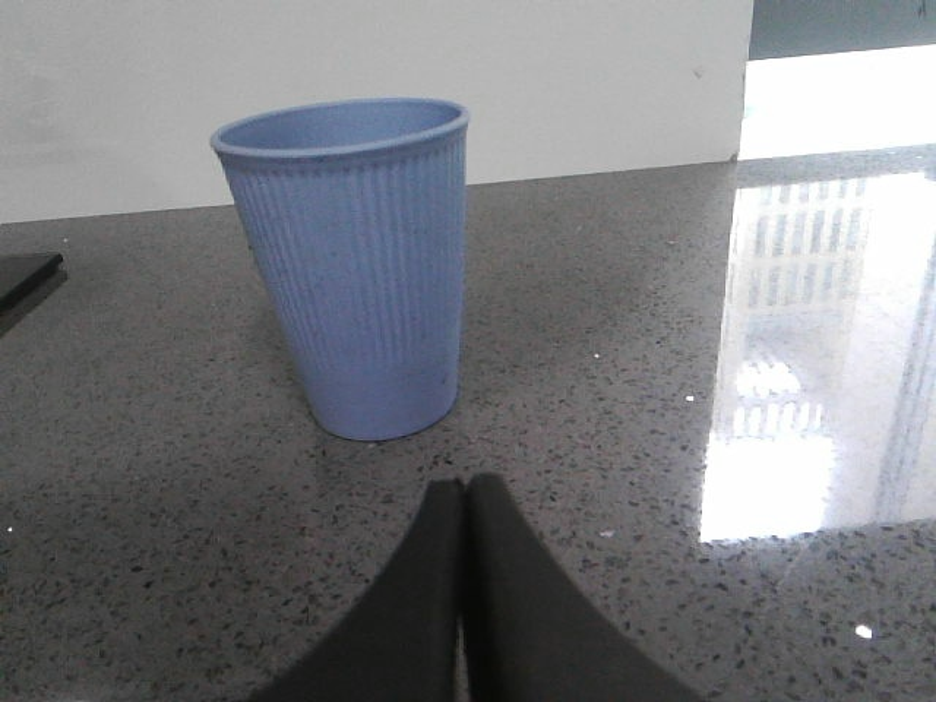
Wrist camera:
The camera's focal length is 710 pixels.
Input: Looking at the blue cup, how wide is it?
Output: 68 mm.
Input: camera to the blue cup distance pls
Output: 218 mm.
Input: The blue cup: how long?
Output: 126 mm.
